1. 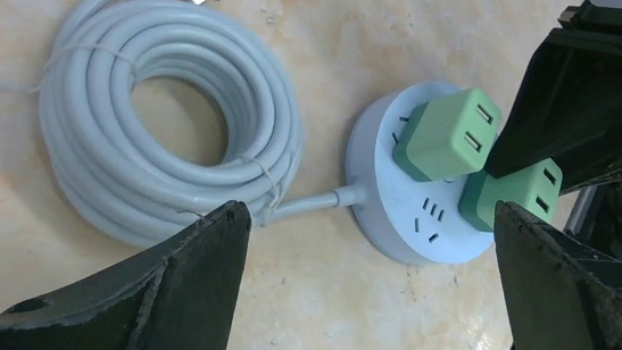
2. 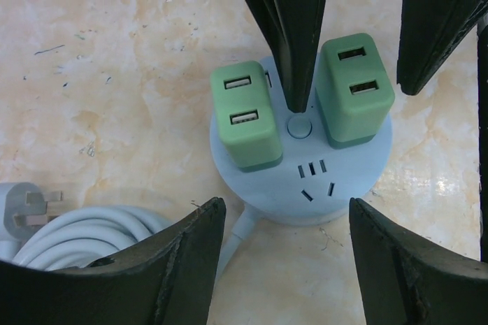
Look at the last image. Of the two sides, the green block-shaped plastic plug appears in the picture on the right.
